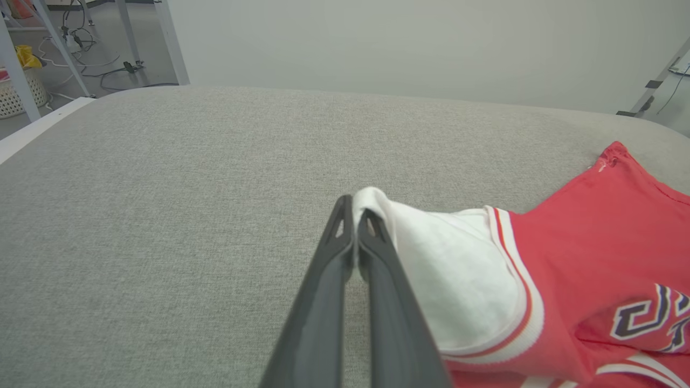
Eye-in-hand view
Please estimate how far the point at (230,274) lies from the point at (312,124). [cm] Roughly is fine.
I get 20 centimeters.
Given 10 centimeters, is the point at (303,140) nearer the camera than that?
No.
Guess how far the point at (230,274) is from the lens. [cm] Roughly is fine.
About 18 centimeters from the camera.
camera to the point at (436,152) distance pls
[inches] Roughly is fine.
The depth is 12 inches.
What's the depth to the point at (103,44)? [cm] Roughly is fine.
The point at (103,44) sits about 153 centimeters away.
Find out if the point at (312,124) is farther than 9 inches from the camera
Yes.
